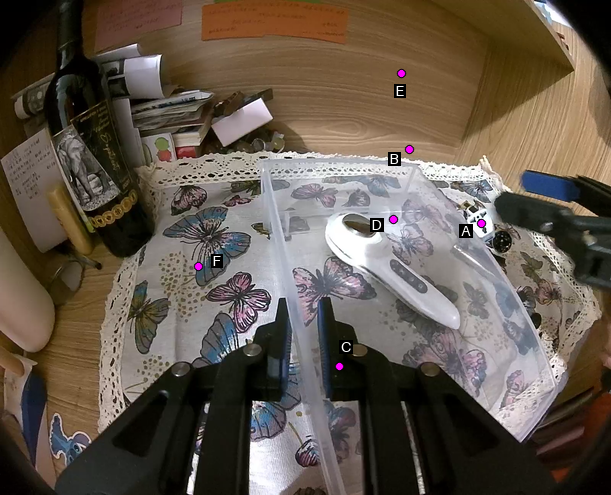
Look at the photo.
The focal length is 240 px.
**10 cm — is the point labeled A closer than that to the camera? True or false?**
false

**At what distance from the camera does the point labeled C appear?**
7.4 cm

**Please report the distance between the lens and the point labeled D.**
26.6 cm

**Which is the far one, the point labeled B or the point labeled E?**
the point labeled B

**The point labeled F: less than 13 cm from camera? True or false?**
false

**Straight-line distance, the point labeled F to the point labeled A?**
34.1 cm

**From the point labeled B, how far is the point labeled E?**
16.0 cm

